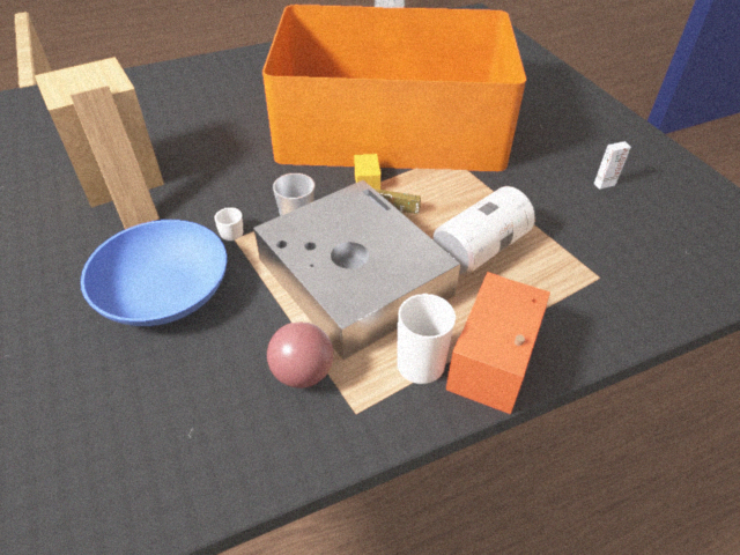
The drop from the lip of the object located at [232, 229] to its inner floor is 2.6 centimeters.
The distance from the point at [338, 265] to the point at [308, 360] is 15.8 centimeters.
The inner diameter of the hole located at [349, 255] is 4.4 centimeters.
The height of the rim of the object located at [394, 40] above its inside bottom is 13.8 centimeters.
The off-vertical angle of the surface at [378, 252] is 90°.
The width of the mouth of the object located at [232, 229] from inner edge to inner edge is 3.1 centimeters.
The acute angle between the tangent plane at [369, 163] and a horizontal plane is 0°.
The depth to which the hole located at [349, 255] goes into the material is 2.5 centimeters.
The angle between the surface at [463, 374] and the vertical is 0°.
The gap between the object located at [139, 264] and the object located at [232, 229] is 2.6 centimeters.
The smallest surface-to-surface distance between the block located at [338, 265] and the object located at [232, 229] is 4.9 centimeters.
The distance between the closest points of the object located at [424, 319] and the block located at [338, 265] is 2.5 centimeters.
